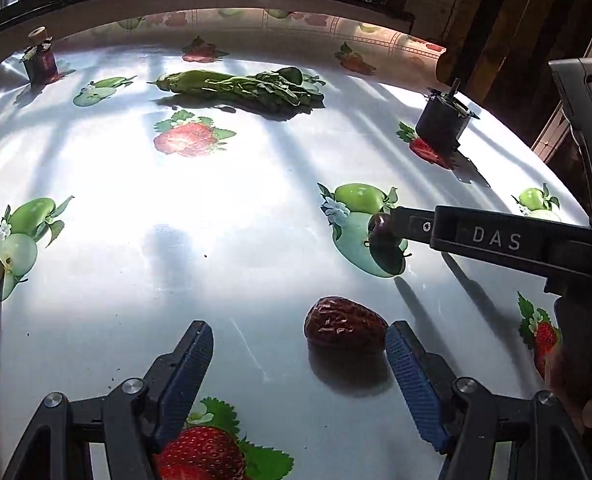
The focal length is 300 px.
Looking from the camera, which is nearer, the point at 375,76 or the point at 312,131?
the point at 312,131

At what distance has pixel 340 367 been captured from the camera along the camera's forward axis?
0.479ft

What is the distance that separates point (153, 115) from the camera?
26.4cm

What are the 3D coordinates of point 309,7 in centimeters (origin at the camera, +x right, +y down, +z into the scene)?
(4.7, -88.7, 88.5)

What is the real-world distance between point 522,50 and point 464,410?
1425mm

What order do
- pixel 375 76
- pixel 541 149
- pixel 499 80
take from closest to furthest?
pixel 375 76, pixel 499 80, pixel 541 149

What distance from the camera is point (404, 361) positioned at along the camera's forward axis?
3.76 inches

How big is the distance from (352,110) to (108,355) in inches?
13.76

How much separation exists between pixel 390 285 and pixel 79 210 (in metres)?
0.224

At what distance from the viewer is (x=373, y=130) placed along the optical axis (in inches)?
12.48

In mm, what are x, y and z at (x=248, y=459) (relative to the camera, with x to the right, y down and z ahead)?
(-22, 100, 109)

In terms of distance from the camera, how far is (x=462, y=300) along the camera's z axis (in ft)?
0.619

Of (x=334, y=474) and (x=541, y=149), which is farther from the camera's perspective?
(x=541, y=149)

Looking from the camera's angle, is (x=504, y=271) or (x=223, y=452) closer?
(x=223, y=452)

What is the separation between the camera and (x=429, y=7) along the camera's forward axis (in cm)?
92.5

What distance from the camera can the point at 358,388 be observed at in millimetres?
140

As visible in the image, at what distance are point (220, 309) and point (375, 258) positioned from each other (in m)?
0.107

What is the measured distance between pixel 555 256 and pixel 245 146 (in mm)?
238

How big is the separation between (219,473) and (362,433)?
72 mm

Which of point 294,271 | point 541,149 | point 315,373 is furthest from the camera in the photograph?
point 541,149

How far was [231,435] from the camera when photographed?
0.115 meters

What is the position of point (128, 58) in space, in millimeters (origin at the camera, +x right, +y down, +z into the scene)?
(-279, -302, 371)

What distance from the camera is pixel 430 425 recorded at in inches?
2.65
